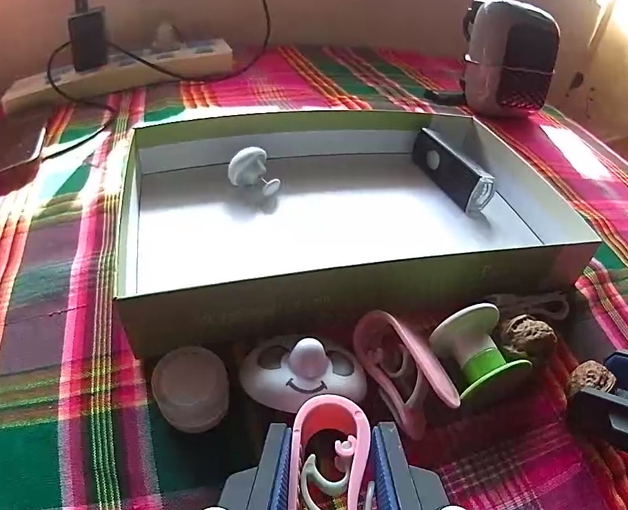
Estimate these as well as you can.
What's the camera's distance to the white-and-green spool near x=479, y=353 (millimetres)?
approximately 150 millimetres
What distance separates the shallow green cardboard box near x=345, y=287 from the camera (millimetres)?
approximately 164 millimetres
Estimate the distance from the camera to the cream power strip near x=124, y=70. (in millimetres)
approximately 383 millimetres
